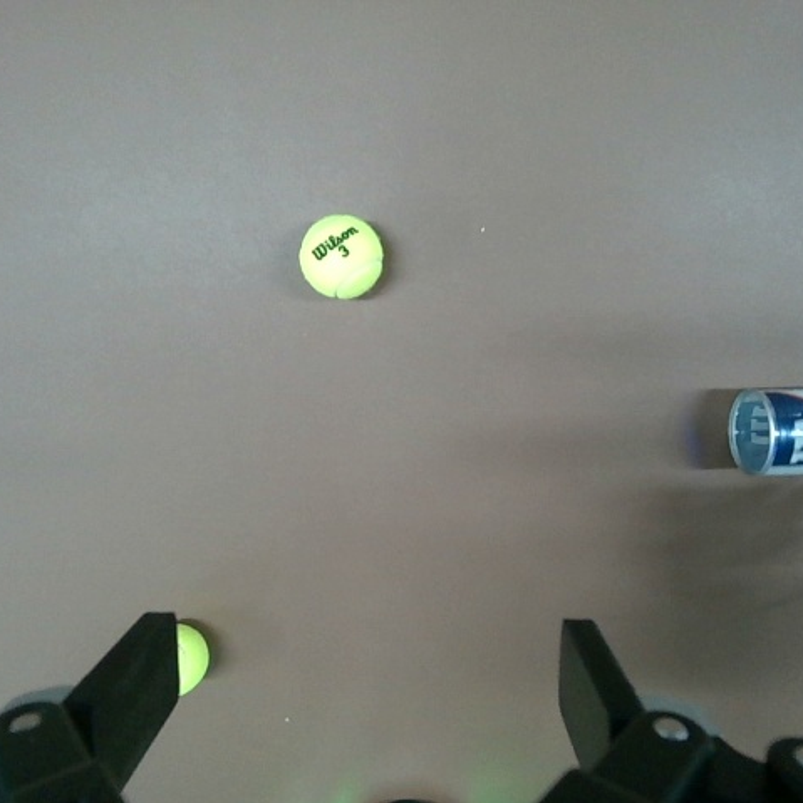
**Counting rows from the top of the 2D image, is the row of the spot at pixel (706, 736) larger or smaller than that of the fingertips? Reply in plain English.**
The row number is larger for the spot at pixel (706, 736).

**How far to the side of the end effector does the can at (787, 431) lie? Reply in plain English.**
That's 29.3cm right.

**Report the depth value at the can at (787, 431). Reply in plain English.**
I'd estimate 48.6cm.

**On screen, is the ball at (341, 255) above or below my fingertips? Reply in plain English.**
The ball at (341, 255) appears above the fingertips in the image.

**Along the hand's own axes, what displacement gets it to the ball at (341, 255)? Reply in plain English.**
4.6cm left, 15.3cm up and 36.7cm forward to get there.

